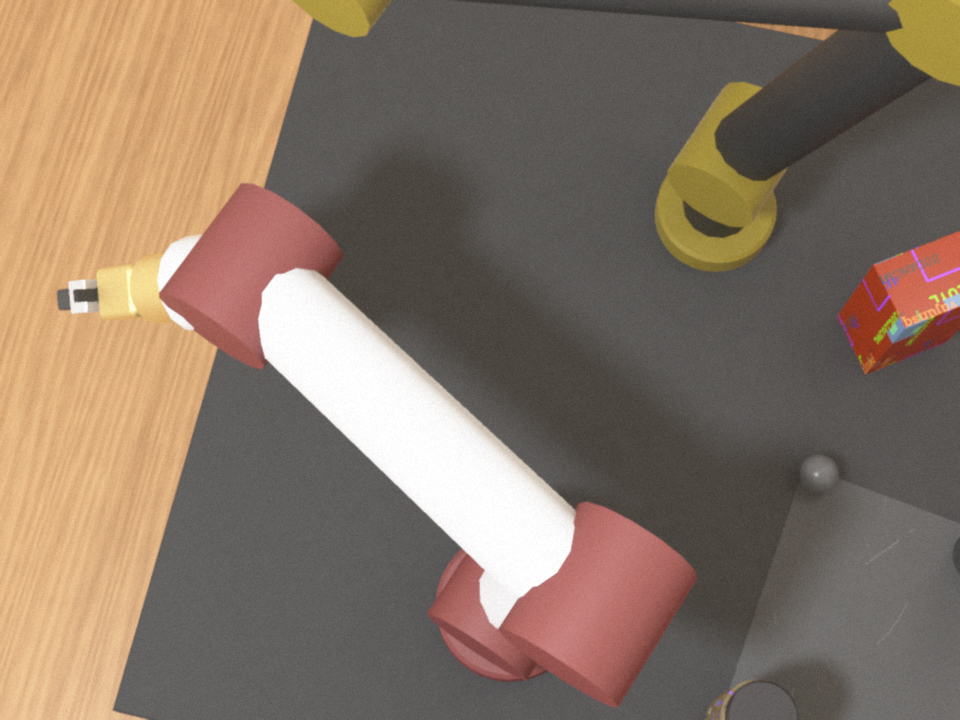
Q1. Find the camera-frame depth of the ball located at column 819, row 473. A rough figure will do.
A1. The ball located at column 819, row 473 sits 1.6 m from the camera.

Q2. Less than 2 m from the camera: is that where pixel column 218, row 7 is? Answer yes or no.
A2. No.

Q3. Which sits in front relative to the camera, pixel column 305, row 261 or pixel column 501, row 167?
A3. Of pixel column 305, row 261 and pixel column 501, row 167, the one in front from the camera's view is pixel column 305, row 261.

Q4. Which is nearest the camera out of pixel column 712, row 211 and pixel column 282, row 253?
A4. In this photo, of pixel column 712, row 211 and pixel column 282, row 253, the one closer to the camera is pixel column 282, row 253.

